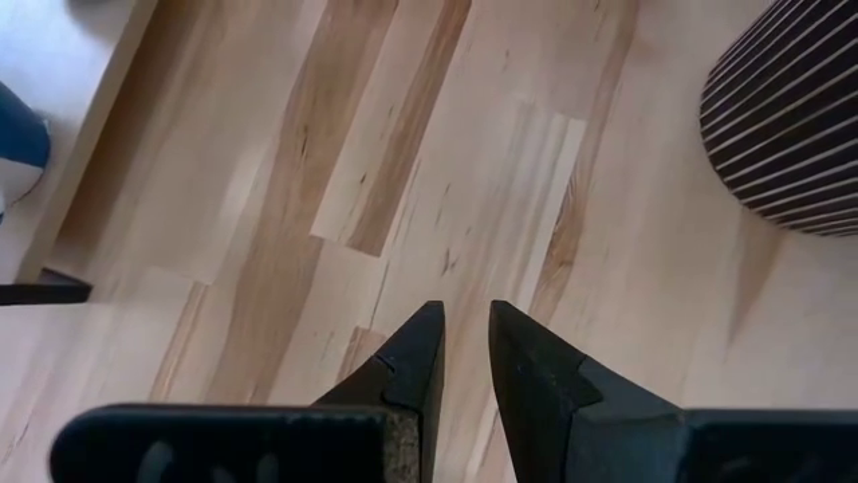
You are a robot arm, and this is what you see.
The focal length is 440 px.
Compared with panning left, does panning the camera right carry more or less chance of the striped plant pot at (779, 106) blocking the middle of the view? Format: JSON
Answer:
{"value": "more"}
If this photo were mirrored left to right, would the part of the striped plant pot at (779, 106) end up on the right half? Format: JSON
Answer:
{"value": "no"}
